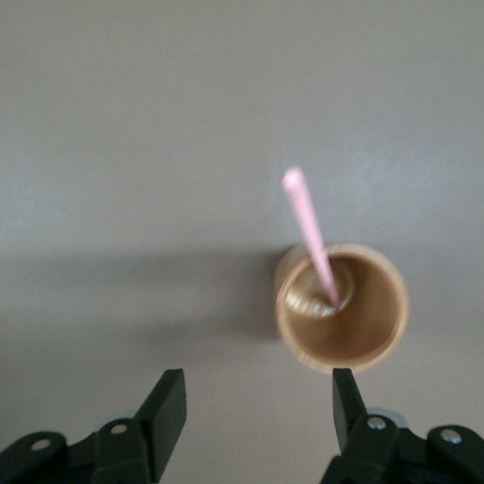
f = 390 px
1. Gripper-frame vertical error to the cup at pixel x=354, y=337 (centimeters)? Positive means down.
2.3
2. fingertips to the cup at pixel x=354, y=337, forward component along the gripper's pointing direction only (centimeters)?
12.0
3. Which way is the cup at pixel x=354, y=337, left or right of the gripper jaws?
right
